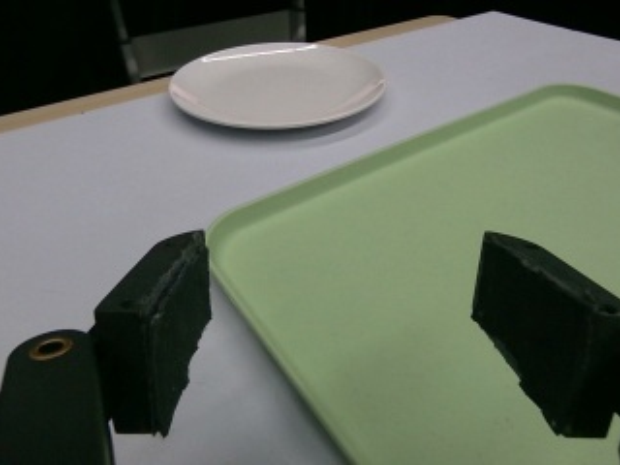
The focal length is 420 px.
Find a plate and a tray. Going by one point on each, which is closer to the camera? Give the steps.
Plate: pixel (281, 84), depth: about 42.1 cm
Tray: pixel (576, 169), depth: about 30.1 cm
Depths: 30.1 < 42.1
Closer: tray
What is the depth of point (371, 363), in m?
0.19
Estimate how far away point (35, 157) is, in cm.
32.6
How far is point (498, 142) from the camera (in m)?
0.33
